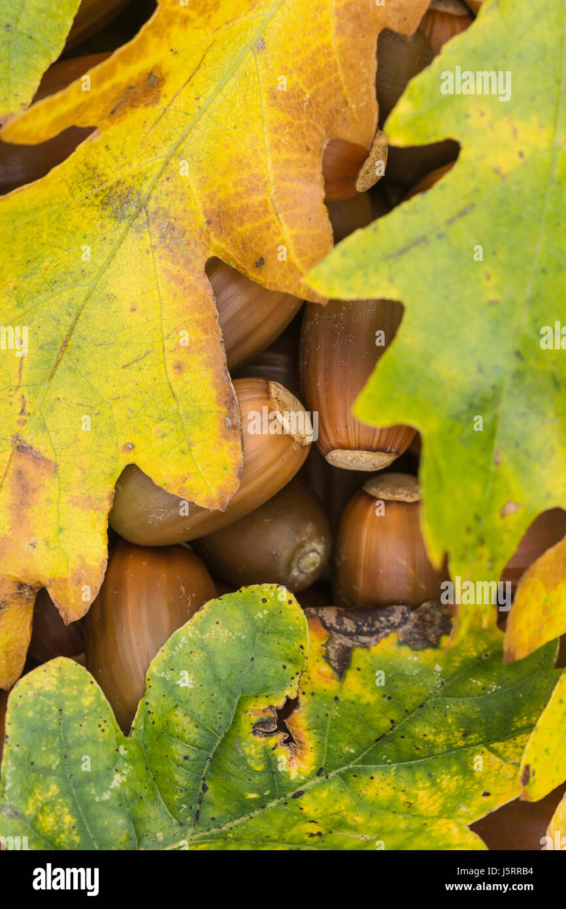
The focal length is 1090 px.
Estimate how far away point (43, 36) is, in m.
0.123
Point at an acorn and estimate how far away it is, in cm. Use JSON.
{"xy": [258, 478], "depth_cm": 13.8}
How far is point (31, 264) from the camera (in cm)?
12.9
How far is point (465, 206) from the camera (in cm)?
11.4
